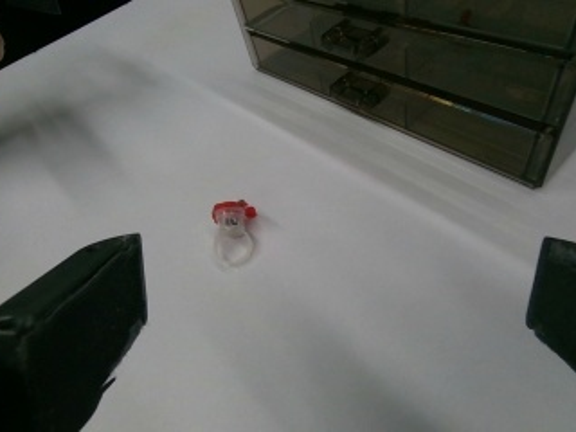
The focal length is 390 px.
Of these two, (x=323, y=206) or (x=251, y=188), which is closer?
(x=323, y=206)

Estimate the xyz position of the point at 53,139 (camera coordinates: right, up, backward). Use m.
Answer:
(-0.204, 0.067, -0.343)

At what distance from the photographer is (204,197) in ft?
0.81

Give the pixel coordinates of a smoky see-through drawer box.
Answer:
(445,62)

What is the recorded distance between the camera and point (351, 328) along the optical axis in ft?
0.56

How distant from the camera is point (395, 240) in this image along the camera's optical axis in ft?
0.63

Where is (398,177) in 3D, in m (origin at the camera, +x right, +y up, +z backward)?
(0.062, 0.022, -0.217)

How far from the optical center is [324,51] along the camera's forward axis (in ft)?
0.80

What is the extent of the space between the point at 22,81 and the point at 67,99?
0.341ft

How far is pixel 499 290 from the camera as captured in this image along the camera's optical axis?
16.4cm

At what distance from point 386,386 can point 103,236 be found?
0.19 metres

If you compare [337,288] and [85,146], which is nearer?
[337,288]

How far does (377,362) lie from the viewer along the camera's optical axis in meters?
0.16

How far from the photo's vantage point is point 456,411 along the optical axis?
0.464ft

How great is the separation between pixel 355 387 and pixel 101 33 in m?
0.50

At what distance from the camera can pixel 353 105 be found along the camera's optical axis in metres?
0.26

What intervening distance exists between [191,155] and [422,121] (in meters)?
0.16

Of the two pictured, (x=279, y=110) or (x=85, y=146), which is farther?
(x=85, y=146)
